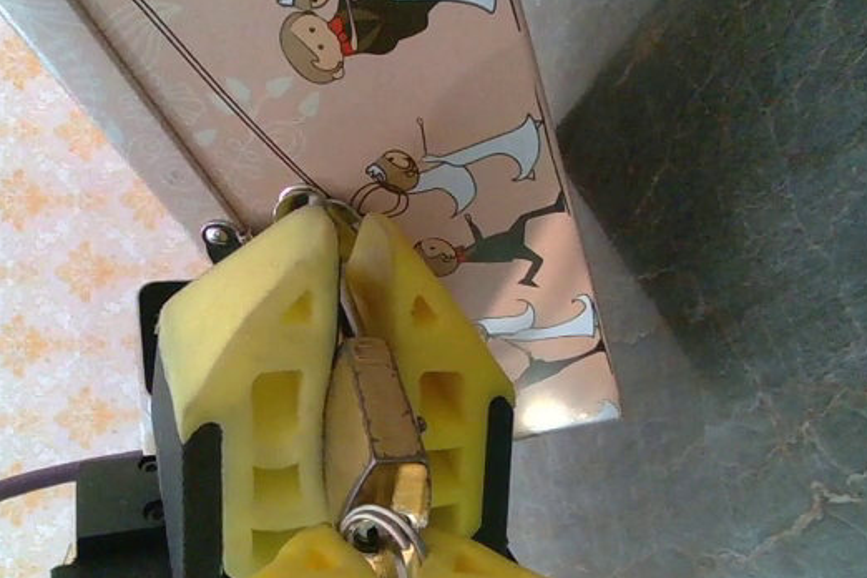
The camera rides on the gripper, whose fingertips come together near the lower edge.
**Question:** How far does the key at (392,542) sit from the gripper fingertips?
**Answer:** 0.012m

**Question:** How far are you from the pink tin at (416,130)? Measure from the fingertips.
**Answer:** 0.076m

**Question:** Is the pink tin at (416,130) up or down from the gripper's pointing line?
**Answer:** Up

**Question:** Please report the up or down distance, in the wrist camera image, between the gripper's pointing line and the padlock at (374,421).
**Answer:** Up: 0.023m

